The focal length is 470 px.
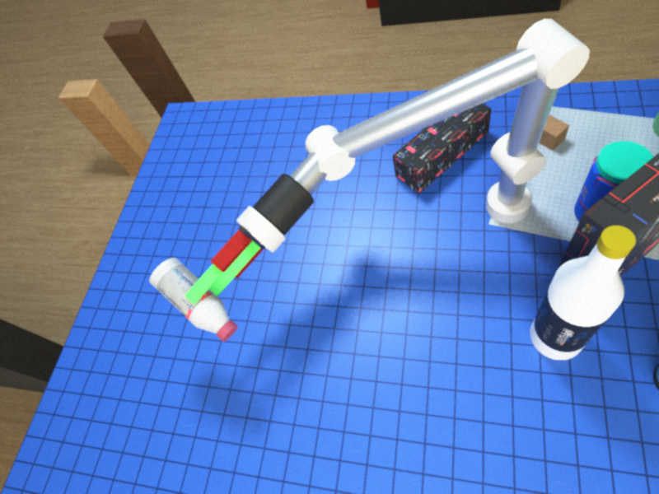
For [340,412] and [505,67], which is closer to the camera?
[505,67]

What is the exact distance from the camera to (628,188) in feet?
1.883

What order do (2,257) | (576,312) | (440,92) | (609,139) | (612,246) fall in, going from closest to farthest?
(612,246) → (576,312) → (440,92) → (609,139) → (2,257)

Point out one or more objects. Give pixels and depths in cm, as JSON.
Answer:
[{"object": "bottle", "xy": [581, 296], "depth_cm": 53.1}, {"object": "box", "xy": [440, 146], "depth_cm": 85.6}]

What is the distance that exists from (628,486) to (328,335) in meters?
0.465

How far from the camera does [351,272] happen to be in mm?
846

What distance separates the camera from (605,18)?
2085mm

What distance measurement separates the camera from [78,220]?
217.6cm

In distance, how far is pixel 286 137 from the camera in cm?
104.5

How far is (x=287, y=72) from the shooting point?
237.2 cm

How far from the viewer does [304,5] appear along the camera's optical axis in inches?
103.16

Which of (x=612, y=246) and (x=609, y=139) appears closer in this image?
(x=612, y=246)

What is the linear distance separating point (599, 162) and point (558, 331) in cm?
26.3

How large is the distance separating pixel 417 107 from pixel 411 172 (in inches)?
9.49

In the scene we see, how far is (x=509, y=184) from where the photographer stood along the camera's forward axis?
2.474 feet

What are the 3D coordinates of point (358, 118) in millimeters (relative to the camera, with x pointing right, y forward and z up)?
(64, 1025, 282)

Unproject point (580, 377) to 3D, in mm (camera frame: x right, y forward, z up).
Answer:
(367, 681, -191)

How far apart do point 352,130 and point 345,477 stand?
507 millimetres
